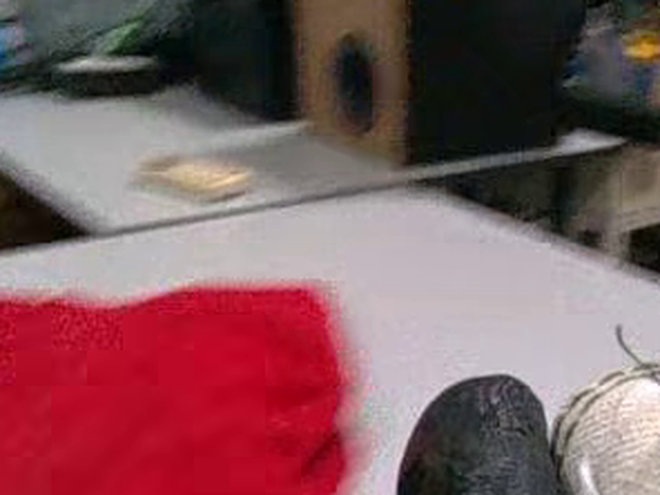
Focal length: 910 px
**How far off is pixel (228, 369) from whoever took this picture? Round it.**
20 in.

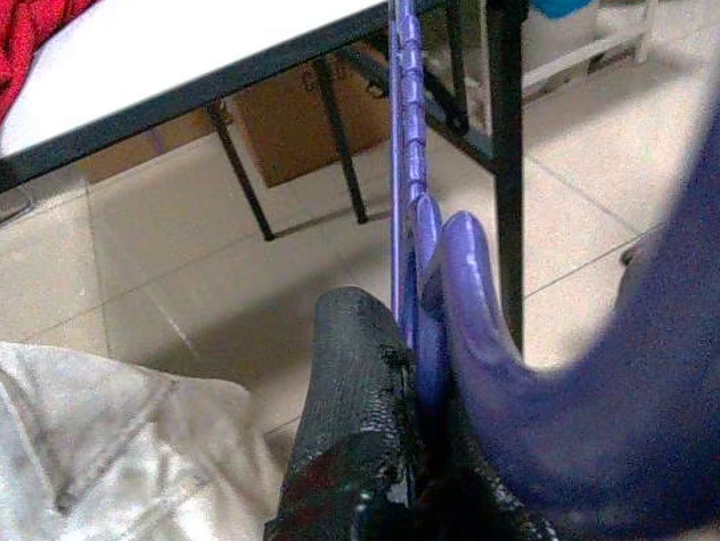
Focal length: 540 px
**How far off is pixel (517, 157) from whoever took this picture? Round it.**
21 in.

